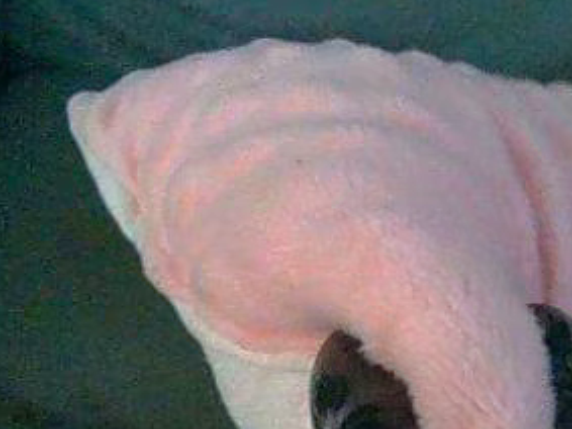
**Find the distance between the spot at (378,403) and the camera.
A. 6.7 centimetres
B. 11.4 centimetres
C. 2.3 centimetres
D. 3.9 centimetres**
A. 6.7 centimetres

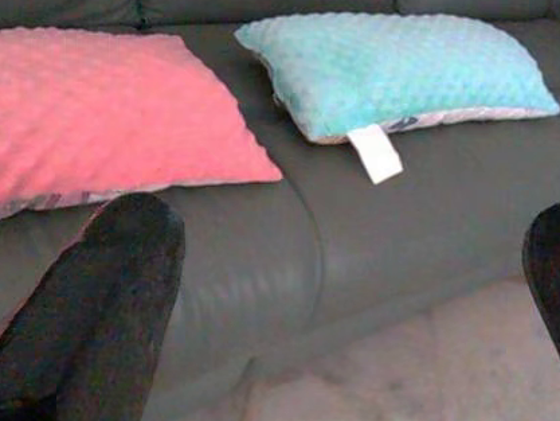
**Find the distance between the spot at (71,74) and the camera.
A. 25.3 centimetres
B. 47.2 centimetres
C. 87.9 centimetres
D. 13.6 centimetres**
B. 47.2 centimetres

